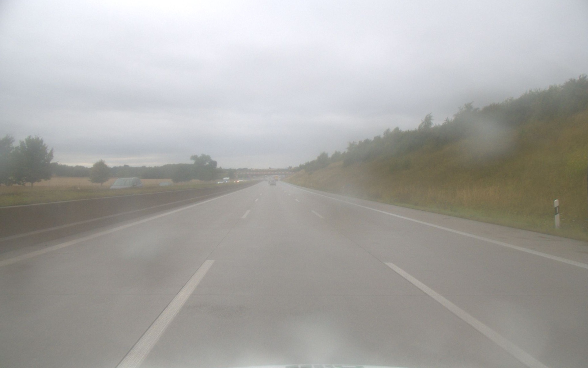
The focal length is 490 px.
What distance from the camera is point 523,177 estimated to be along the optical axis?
3060 centimetres

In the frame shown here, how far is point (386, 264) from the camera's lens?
9.40m

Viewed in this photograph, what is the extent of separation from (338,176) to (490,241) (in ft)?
172

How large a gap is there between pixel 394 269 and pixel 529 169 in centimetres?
2610

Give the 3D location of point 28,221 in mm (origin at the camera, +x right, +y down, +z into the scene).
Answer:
(-6309, 895, 11541)

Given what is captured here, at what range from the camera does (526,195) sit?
88.7 ft

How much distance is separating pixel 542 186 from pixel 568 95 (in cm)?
2074

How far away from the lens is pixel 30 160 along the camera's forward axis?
253ft

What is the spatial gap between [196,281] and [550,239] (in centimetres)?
1126

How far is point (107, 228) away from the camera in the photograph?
16.0 metres

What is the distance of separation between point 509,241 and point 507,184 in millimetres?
19606

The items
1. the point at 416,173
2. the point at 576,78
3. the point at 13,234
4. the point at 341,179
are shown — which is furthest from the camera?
the point at 341,179

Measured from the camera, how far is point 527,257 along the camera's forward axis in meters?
10.8

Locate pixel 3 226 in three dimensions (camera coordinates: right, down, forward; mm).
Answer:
(-6319, 916, 10574)

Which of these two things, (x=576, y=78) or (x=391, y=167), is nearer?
(x=576, y=78)

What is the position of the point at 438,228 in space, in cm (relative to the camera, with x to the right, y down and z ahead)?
(490, 158, 1740)

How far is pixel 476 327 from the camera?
17.8ft

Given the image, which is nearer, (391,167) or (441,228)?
(441,228)

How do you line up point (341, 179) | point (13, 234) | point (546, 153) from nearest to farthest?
point (13, 234) → point (546, 153) → point (341, 179)

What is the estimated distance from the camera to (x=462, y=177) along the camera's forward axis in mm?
40942

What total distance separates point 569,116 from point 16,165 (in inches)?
2675

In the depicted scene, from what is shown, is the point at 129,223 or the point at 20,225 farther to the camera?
the point at 129,223

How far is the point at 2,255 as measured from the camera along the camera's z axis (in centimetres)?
983
